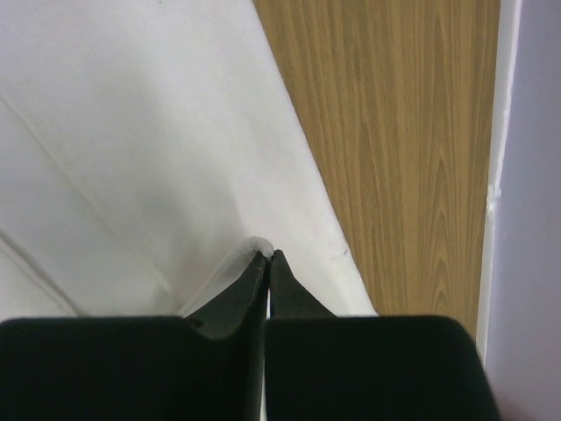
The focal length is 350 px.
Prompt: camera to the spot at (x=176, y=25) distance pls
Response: Around 14.0cm.

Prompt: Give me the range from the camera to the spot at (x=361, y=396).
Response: Around 2.9cm.

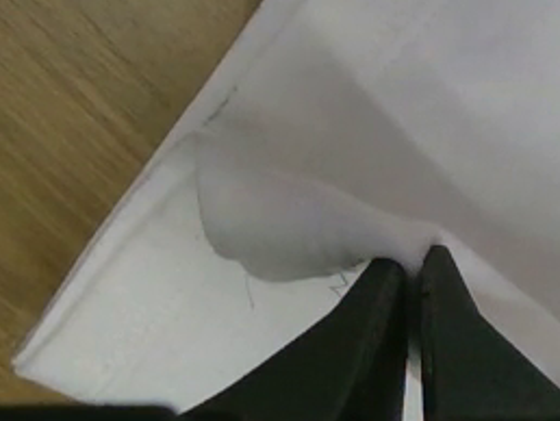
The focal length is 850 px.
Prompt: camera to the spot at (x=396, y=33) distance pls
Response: Around 16.6cm.

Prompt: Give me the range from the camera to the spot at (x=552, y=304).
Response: Around 19.1cm.

